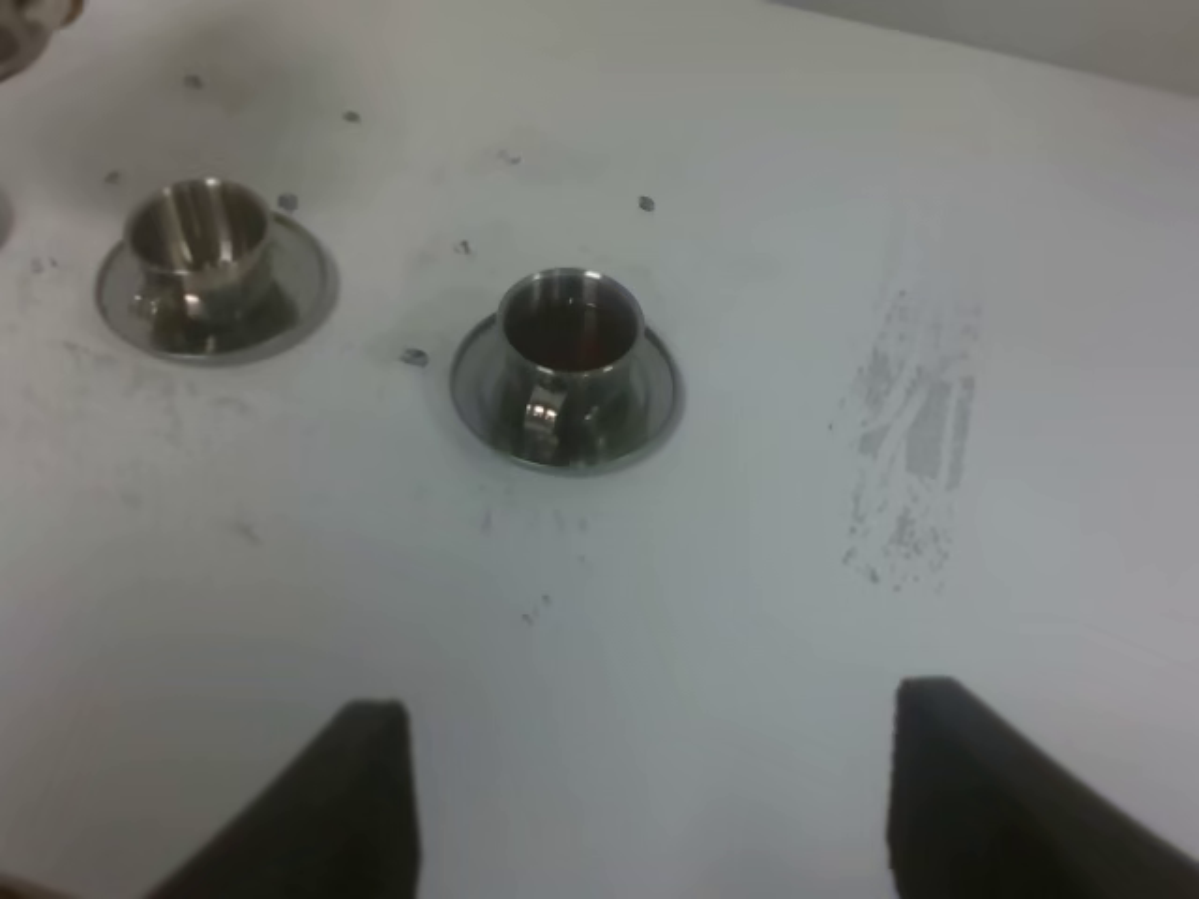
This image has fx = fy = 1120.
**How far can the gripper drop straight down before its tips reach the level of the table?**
The tips are 24.3 cm up.

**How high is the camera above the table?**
It's 35.5 cm up.

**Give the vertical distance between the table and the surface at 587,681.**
Its height is 0.0 cm.

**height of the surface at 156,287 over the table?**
Its height is 2.4 cm.

